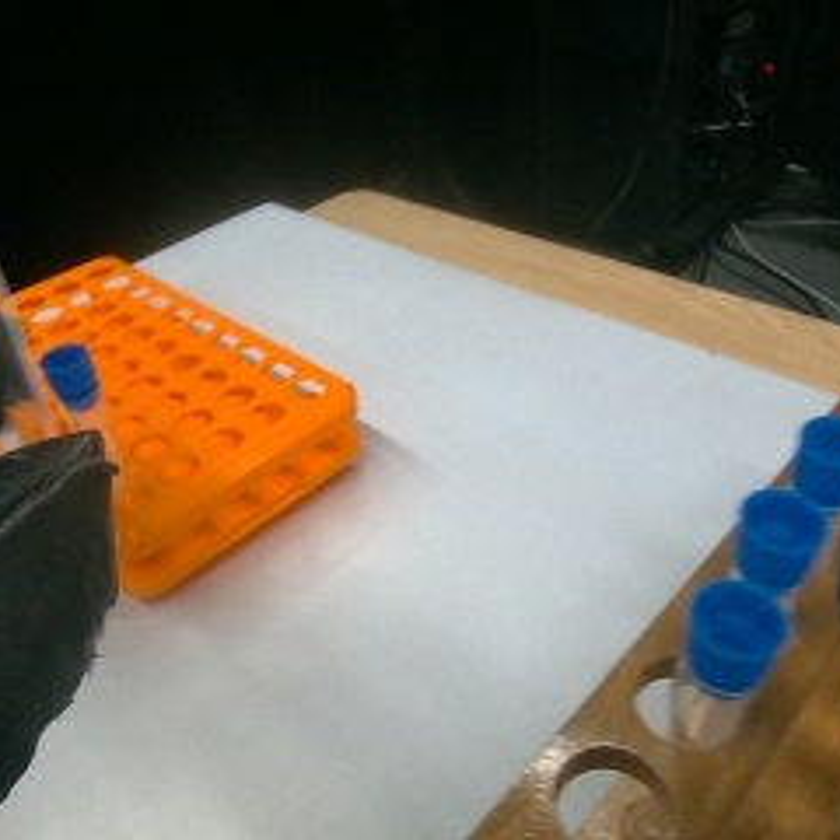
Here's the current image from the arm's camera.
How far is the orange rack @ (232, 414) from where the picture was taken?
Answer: 33.2 cm or so.
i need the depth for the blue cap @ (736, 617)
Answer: Depth: 13.8 cm.
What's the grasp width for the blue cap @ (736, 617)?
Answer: The blue cap @ (736, 617): about 1.6 cm.
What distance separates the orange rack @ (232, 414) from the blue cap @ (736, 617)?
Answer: Just about 23.8 cm.
